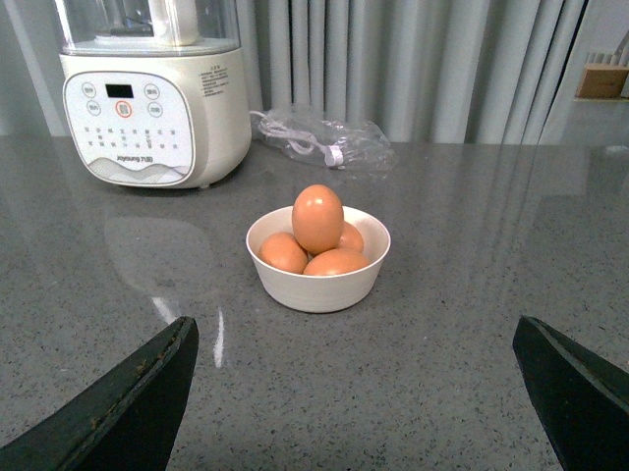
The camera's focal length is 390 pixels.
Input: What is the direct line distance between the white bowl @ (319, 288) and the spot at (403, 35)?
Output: 52.7 centimetres.
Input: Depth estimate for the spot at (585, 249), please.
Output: 39.3 centimetres.
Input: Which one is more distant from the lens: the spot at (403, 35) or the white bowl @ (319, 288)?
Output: The spot at (403, 35).
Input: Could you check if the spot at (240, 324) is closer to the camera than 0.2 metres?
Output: No.
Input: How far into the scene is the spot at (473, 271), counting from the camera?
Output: 35.9 centimetres.
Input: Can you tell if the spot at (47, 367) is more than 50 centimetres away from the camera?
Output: No.
